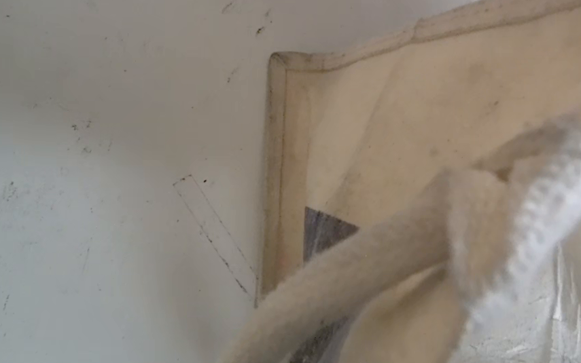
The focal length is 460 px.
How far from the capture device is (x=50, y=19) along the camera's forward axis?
0.282 metres

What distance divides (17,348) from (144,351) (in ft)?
0.187

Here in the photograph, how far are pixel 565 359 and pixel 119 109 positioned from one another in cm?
30.3

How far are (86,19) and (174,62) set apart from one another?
49mm

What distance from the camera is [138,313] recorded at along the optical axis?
277 millimetres

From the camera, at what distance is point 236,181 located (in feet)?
1.012

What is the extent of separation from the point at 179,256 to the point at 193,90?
9.7 centimetres

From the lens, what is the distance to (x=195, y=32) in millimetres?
313

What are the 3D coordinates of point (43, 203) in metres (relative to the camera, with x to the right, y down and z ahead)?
(-0.124, 0.010, 0.268)

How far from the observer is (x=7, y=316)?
25.6 cm

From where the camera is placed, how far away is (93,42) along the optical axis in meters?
0.289

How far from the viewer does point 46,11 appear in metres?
0.282

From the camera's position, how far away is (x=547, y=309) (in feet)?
0.839

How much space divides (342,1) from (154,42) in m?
0.148

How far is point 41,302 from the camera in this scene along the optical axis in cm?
26.2

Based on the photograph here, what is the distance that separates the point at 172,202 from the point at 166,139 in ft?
0.118

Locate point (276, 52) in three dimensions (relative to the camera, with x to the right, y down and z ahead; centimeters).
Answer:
(-0.7, -8.6, 33.3)

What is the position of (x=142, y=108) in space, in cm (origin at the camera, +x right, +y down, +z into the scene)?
(-8.4, -4.1, 29.4)
